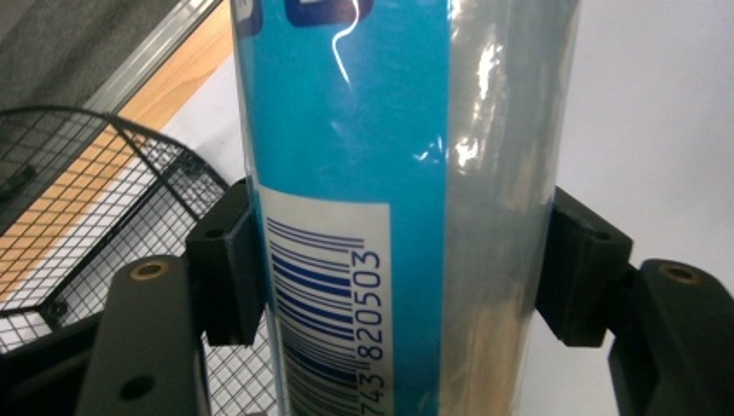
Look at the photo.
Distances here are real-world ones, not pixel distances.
<question>Tell me how far it is between the spot at (172,170) and the spot at (660,19).</question>
<answer>About 0.417 m</answer>
<question>Tell me how far it is between the spot at (634,23) and the spot at (603,389).</question>
<answer>About 0.283 m</answer>
<question>Tell me how far it is between the spot at (213,73) and the spot at (71,189).</question>
<answer>About 0.162 m</answer>
<question>Which is more close to camera, the spot at (603,389) or the spot at (172,170)?</question>
<answer>The spot at (603,389)</answer>
<question>Could you estimate how far the spot at (71,189) is from the camera?</question>
<answer>About 0.329 m</answer>
<question>The spot at (454,260) — depth?</question>
<answer>About 0.067 m</answer>
<question>Estimate the distance between the camera and the spot at (660,19).</question>
<answer>About 0.293 m</answer>
